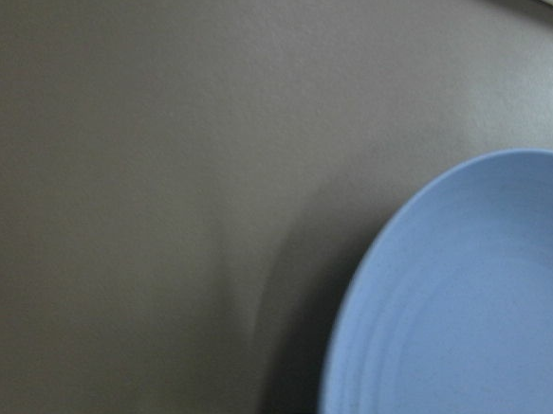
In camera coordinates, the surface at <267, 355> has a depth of 15.6 cm.
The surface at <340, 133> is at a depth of 18.2 cm.
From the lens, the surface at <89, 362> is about 13.4 cm away.
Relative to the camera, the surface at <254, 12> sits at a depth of 17.6 cm.
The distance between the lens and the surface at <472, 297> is 19.0 cm.
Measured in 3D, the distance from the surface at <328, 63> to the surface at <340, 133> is 3.0 cm.
